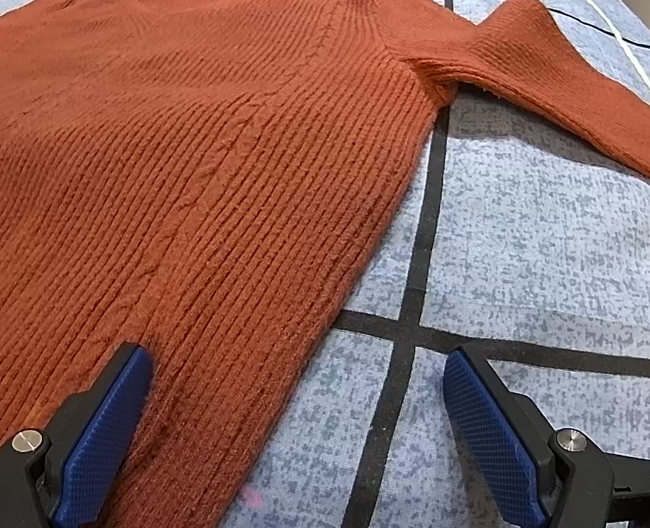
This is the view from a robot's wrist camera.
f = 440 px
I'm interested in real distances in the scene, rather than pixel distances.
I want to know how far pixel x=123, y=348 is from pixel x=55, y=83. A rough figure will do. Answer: About 18 cm.
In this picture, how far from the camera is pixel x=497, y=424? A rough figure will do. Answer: About 8 cm.
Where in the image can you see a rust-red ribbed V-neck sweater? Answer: x=155, y=172
